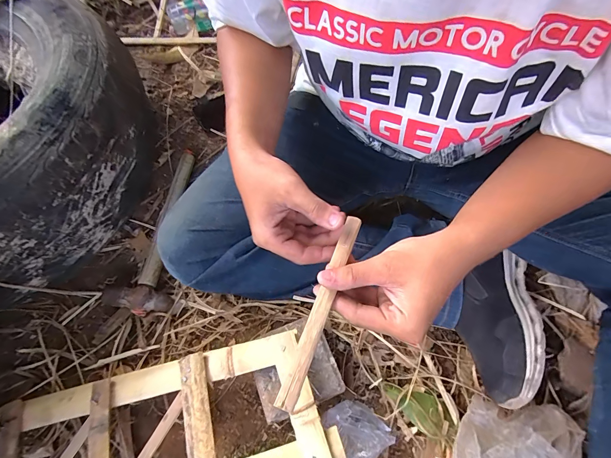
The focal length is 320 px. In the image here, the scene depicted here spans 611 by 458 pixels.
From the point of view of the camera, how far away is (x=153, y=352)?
1.476 feet

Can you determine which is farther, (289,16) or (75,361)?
(75,361)

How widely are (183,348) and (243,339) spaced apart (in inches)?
3.34

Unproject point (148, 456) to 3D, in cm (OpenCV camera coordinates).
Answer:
(-17.6, 25.5, 35.4)

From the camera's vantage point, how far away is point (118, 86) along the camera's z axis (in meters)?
0.463

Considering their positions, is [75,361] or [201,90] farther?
[201,90]

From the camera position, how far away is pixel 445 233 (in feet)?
0.847

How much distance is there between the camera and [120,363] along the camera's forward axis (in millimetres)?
437

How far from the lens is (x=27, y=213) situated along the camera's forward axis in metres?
0.365

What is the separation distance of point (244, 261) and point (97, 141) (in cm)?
25.2

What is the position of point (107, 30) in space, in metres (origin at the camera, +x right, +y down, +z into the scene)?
(-0.320, -0.320, 0.510)

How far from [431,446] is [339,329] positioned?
0.179 metres

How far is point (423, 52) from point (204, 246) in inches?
11.80

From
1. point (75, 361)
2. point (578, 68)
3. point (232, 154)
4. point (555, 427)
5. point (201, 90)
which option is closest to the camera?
point (578, 68)

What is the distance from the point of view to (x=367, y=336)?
458 millimetres

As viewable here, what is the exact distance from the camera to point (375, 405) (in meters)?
0.429

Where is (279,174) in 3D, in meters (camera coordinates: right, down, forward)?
(-0.023, -0.048, 0.280)

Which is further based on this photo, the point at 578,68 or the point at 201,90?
the point at 201,90

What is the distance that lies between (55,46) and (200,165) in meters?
0.262

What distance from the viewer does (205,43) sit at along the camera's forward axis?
81.5 centimetres

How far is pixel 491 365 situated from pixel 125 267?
0.562 m

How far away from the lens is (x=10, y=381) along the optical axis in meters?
0.436

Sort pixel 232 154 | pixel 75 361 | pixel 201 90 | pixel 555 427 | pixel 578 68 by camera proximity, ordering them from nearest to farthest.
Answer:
pixel 578 68, pixel 232 154, pixel 555 427, pixel 75 361, pixel 201 90
